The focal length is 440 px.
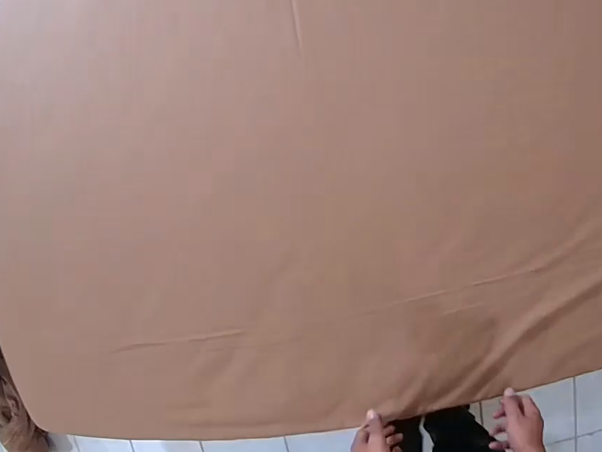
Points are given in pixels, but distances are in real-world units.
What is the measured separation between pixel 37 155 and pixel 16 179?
115 millimetres

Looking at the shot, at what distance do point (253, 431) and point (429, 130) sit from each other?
613 millimetres

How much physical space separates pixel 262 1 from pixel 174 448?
131.9cm

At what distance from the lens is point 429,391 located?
26.56 inches

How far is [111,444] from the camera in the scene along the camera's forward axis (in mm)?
1346

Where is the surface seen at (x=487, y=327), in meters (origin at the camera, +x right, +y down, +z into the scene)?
(0.296, 0.162, 0.644)

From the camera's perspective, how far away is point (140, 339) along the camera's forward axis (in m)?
0.784

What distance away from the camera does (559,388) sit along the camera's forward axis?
42.47 inches

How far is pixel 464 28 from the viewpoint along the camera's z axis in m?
0.638

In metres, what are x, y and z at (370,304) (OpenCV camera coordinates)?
(0.110, 0.125, 0.684)

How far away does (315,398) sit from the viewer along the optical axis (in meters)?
0.713

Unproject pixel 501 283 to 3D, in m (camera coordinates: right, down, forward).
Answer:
(0.311, 0.088, 0.629)

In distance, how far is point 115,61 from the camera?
30.68 inches

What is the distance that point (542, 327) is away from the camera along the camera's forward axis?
0.621 metres

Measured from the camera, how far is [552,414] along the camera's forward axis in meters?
1.092
